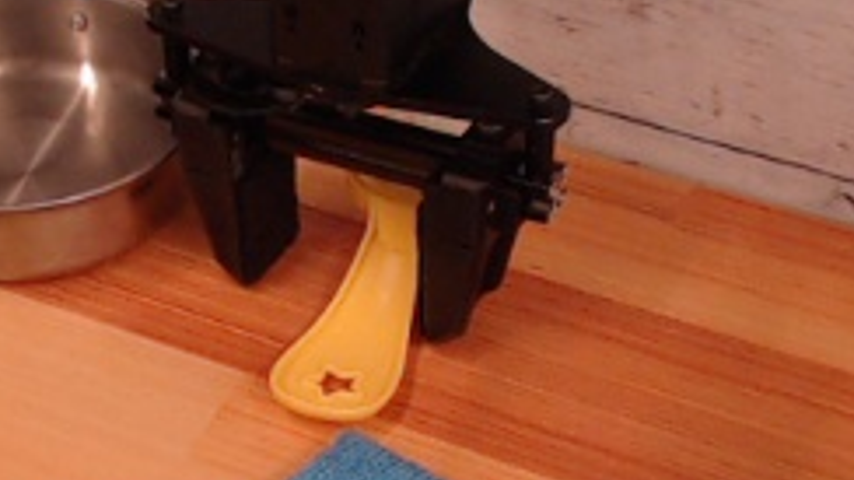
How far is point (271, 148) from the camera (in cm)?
51.0
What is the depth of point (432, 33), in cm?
47.2
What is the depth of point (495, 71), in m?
0.463
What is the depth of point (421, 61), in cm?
46.8
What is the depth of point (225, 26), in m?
0.482
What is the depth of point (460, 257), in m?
0.473
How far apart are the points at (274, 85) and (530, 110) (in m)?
0.070
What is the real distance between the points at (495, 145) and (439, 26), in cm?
3.3
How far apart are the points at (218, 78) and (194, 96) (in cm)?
0.7
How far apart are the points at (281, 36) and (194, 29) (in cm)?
2.8
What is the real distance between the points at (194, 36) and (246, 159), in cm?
3.4
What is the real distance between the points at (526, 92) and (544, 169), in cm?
1.8
